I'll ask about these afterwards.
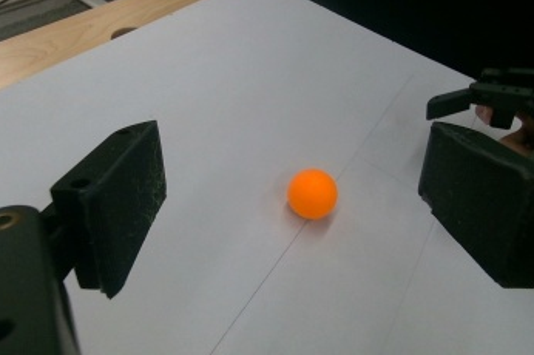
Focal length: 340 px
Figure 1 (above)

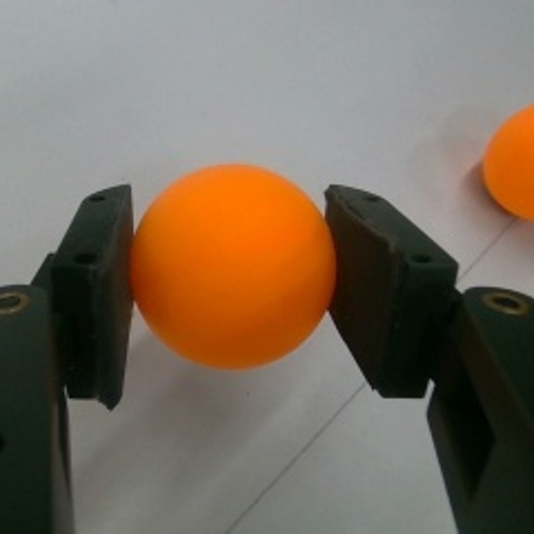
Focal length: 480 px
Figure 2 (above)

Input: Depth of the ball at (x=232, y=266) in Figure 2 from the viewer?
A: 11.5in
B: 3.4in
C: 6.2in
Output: B
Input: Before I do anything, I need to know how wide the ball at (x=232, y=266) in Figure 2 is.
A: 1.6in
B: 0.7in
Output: A
